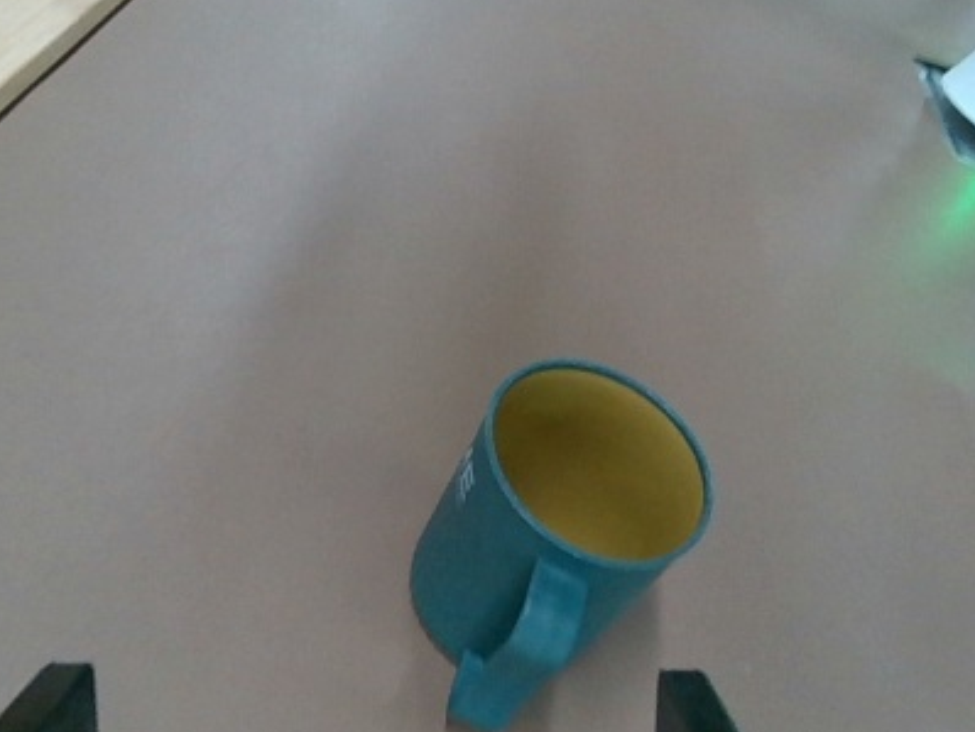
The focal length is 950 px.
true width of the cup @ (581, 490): 0.069 m
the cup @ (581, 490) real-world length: 0.116 m
